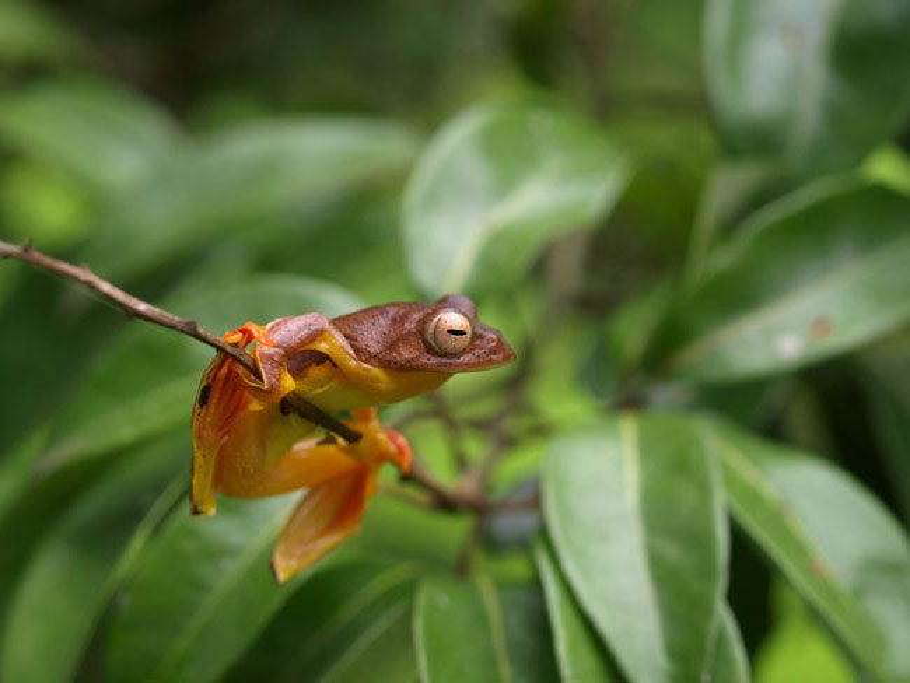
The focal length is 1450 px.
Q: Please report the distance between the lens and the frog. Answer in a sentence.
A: That's 21.9 centimetres.
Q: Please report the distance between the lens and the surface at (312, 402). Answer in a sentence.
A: That's 22.2 centimetres.
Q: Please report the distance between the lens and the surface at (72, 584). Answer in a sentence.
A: That's 32.5 centimetres.
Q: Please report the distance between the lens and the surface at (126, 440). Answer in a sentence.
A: That's 30.9 centimetres.
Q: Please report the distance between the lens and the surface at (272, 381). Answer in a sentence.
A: That's 20.7 centimetres.
